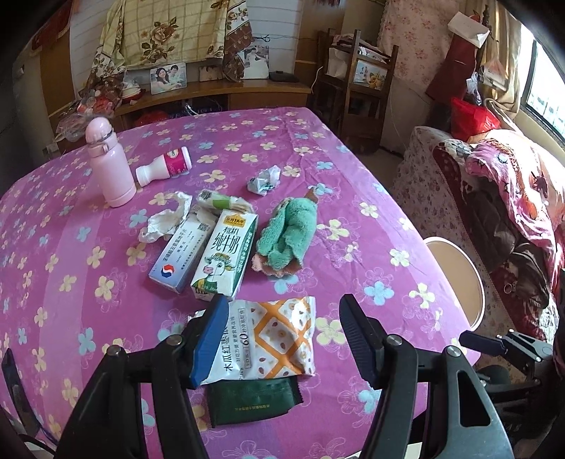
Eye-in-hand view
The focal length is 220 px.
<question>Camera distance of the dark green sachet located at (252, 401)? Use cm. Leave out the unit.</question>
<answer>14.8</answer>
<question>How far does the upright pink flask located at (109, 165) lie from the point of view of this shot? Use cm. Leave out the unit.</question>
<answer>25.9</answer>
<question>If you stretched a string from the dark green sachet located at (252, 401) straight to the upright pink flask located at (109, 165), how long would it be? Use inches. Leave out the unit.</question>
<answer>15.0</answer>
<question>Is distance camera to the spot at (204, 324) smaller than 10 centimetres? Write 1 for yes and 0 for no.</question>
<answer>1</answer>
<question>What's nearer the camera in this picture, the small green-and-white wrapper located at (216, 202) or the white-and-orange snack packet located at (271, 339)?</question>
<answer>white-and-orange snack packet</answer>
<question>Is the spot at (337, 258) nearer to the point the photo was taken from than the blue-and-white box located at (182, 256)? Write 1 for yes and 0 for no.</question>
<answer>0</answer>
